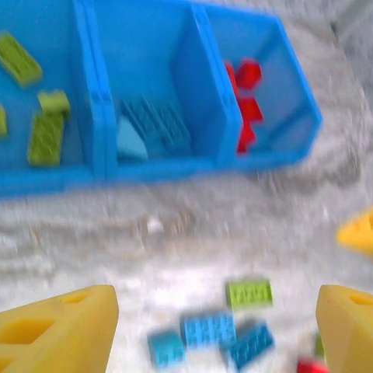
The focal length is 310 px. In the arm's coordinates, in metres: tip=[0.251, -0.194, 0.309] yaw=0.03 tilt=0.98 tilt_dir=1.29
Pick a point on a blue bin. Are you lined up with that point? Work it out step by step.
Blue bin: pixel (155, 172)
Spot straight below the gripper: (109, 327)
Offset right in the image ≈ 0.022 m
Offset up in the image ≈ 0.168 m
Image right, in the arm's axes = (cos(yaw), sin(yaw)) = (cos(0.03), sin(0.03)) = (1.000, 0.030)
Image up, in the arm's axes = (-sin(yaw), cos(yaw)) = (-0.030, 1.000)
Move = offset right × image right + offset up × image up = 0.022 × (1.000, 0.030) + 0.168 × (-0.030, 1.000) = (0.017, 0.169) m
Goal = tip + move = (0.251, -0.194) + (0.017, 0.169) = (0.268, -0.025) m
Length of the move = √(0.017² + 0.169²) = 0.170 m
Lined up (within 0.02 m)? 0.170 ≥ 0.02, so no
